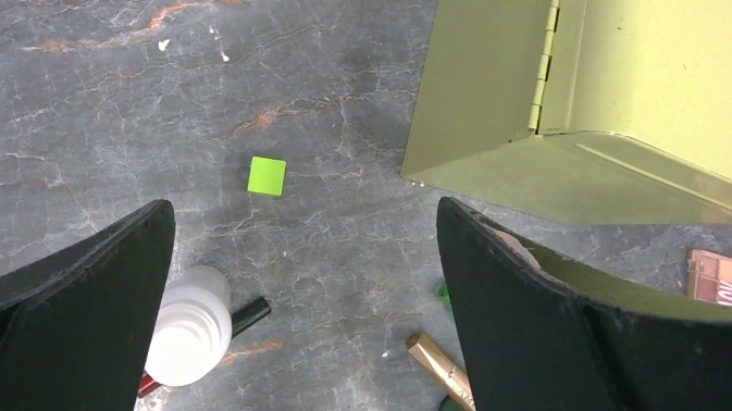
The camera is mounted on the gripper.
1. A robot reported the white bottle located at (x=191, y=337) as the more distant object compared with the small green cube located at (x=269, y=169). Was that report accurate?
no
2. Which half of the picture (right or left) would you mask so that the white bottle located at (x=191, y=337) stays visible?
right
